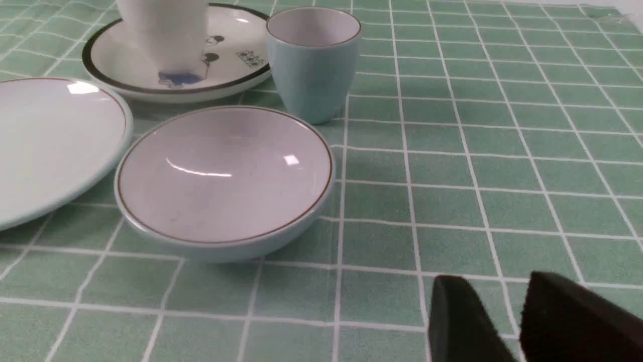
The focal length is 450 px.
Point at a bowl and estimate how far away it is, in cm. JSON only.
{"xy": [224, 181], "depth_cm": 32.8}
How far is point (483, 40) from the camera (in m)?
0.510
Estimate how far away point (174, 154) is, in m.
0.309
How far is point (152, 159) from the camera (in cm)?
29.5
